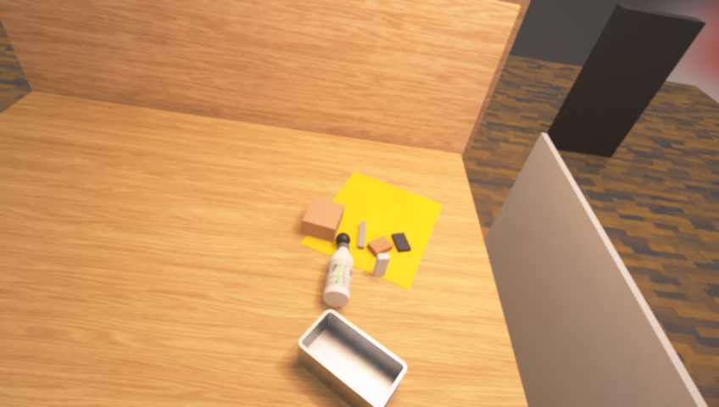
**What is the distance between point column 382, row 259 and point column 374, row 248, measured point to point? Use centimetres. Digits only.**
8.8

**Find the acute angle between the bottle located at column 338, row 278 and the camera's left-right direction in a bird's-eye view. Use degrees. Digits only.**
85

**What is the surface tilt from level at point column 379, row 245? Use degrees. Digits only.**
1

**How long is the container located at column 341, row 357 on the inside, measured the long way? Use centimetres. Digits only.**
18.6

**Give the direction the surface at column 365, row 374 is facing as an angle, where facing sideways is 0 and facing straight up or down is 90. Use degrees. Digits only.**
90

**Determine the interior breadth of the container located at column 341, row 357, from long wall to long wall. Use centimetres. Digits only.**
9.2

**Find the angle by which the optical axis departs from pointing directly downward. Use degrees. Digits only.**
48

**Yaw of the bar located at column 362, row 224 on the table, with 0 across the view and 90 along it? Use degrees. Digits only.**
86

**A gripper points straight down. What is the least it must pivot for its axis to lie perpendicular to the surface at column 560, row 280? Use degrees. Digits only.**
90

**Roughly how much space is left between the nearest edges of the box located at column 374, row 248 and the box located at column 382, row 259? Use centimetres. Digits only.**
4.2

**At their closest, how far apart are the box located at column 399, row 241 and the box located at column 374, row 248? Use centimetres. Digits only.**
1.4

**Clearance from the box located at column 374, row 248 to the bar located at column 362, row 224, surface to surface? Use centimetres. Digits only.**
0.8

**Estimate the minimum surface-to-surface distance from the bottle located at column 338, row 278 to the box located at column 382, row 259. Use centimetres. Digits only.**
5.4

